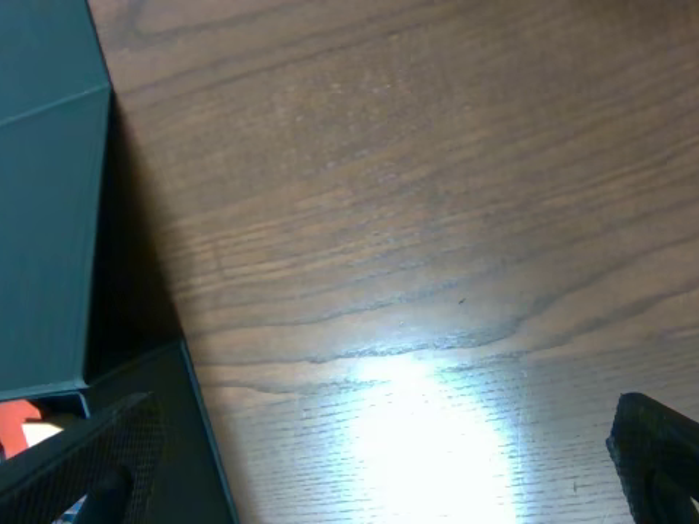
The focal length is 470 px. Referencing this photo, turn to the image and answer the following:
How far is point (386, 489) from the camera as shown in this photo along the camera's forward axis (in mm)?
298

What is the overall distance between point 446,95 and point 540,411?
7.21 inches

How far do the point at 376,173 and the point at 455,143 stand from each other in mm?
46

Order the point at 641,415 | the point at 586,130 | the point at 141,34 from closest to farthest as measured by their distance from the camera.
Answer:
the point at 641,415 < the point at 586,130 < the point at 141,34

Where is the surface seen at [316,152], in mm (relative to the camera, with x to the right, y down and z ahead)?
(-18, -63, 272)

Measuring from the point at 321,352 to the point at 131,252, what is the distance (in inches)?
5.58

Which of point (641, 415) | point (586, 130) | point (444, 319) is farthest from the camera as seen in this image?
point (444, 319)

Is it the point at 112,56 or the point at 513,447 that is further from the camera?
the point at 112,56

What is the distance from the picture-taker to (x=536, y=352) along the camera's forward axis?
256 millimetres

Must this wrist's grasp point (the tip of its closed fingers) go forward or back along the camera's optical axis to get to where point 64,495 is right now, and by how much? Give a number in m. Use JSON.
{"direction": "back", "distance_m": 0.023}

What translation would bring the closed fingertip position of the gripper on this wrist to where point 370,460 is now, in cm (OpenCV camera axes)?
(0.7, 9.1, 20.3)

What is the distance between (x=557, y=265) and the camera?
0.245 m

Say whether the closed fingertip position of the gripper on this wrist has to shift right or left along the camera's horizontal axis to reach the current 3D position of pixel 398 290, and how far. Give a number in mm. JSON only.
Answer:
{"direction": "right", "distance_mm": 22}

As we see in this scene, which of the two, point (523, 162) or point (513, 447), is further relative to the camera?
point (513, 447)

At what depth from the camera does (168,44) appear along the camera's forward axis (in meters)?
0.285

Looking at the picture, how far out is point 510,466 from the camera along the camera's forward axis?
27.2 centimetres

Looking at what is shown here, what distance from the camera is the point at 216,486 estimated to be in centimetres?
32.3

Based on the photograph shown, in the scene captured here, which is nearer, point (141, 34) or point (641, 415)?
point (641, 415)

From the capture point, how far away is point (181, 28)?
281mm

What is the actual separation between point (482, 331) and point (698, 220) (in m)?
0.122

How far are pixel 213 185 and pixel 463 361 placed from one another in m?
0.183

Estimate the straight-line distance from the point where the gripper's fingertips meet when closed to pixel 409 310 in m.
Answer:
0.180

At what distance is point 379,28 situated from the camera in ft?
0.819

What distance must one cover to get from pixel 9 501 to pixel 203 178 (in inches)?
9.87

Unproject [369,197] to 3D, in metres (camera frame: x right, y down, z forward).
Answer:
(0.012, -0.037, 0.268)

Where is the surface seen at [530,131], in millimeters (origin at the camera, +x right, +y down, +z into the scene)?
(94, -67, 237)

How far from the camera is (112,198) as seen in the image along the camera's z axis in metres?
0.316
